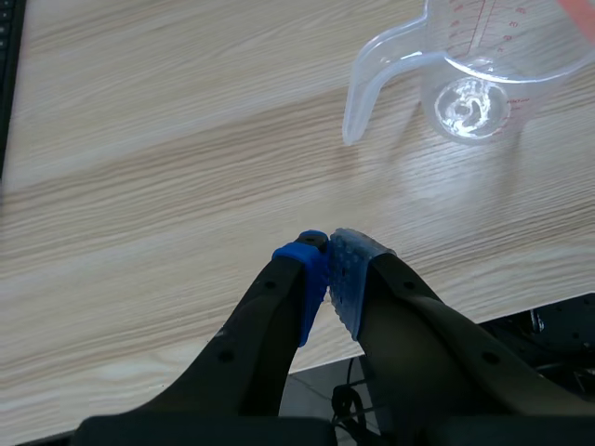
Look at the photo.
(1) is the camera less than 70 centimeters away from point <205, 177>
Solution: Yes
